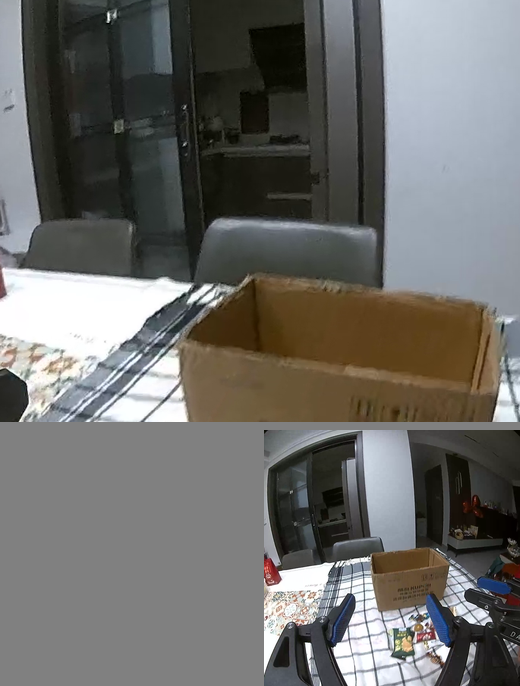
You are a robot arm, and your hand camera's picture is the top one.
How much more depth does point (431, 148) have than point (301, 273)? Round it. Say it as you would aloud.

fifty-four centimetres

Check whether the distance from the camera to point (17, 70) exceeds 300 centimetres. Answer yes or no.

no

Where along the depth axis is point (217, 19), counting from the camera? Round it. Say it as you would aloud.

three hundred eighty-five centimetres

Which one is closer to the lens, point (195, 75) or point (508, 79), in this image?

point (508, 79)

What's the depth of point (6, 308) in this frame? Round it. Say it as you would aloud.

eighty-six centimetres

